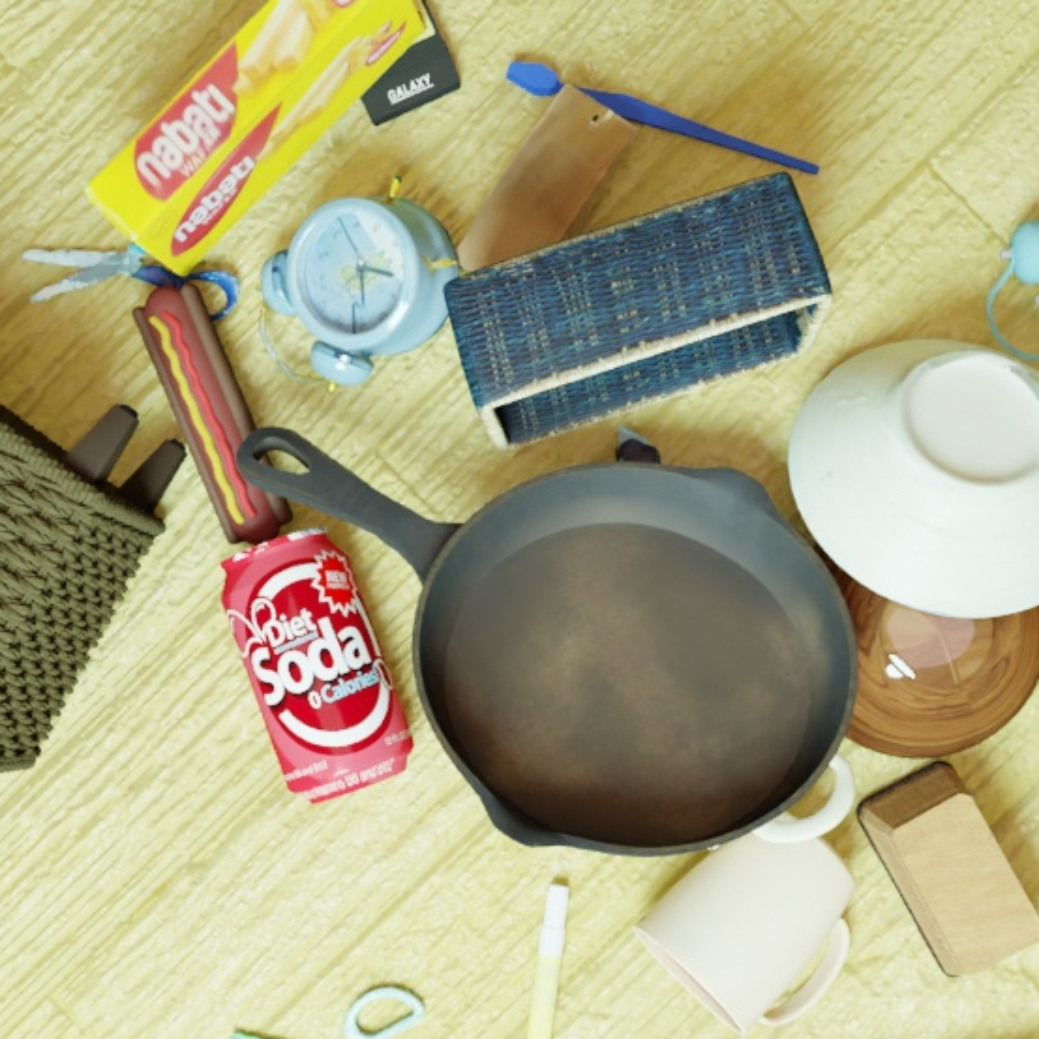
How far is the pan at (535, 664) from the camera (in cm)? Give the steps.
Opposite edges: (243, 442), (846, 804)
Physical span parallel to the image plane ~ 37.2 cm
Apparent span = sqrt((846 - 243)**2 + (804 - 442)**2) = 703 px
Focal length ~ 1720 px
Distance from the camera = focal length * physical span / apparent span = 1720 * 37.2 / 703 = 91.0 cm
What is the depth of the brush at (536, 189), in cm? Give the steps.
Opposite edges: (581, 89), (464, 270)
Physical span parallel to the image plane ~ 12.1 cm
Apparent span = sqrt((581 - 464)**2 + (270 - 89)**2) = 216 px
Distance from the camera = focal length * physical span / apparent span = 1720 * 12.1 / 216 = 96.4 cm
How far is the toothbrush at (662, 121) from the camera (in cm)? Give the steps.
Opposite edges: (506, 69), (817, 173)
Physical span parallel to the image plane ~ 18.6 cm
Apparent span = sqrt((817 - 506)**2 + (173 - 69)**2) = 328 px
Distance from the camera = focal length * physical span / apparent span = 1720 * 18.6 / 328 = 97.5 cm
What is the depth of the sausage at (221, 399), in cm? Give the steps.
Opposite edges: (159, 287), (264, 540)
Physical span parallel to the image plane ~ 15.4 cm
Apparent span = sqrt((264 - 159)**2 + (540 - 287)**2) = 274 px
Distance from the camera = focal length * physical span / apparent span = 1720 * 15.4 / 274 = 96.7 cm
